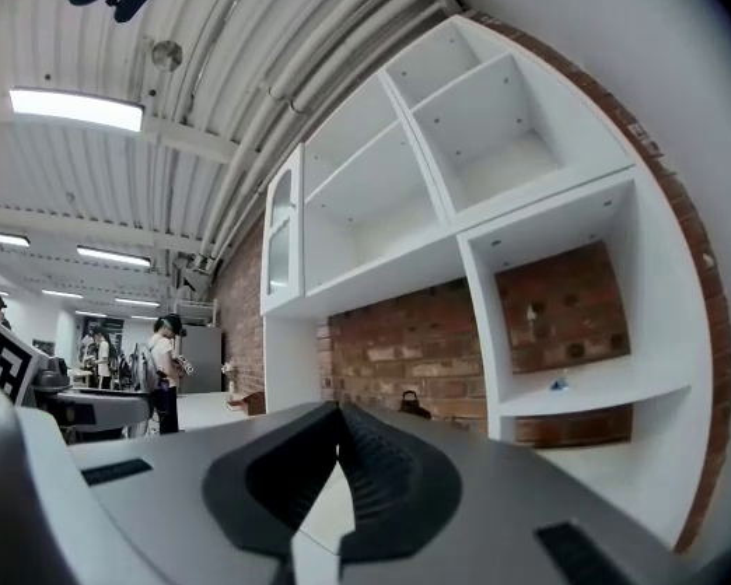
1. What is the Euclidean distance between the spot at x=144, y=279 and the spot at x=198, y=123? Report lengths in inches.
Somewhere around 147.5 inches.
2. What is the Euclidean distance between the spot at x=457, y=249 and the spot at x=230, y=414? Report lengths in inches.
Somewhere around 57.5 inches.
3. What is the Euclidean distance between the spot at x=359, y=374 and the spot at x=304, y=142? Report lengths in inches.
Somewhere around 61.0 inches.
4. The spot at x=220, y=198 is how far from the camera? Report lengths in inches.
It's about 60.5 inches away.
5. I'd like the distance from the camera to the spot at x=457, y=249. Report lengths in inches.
14.4 inches or so.
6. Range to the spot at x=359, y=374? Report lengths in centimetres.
It's roughly 78.4 centimetres from the lens.
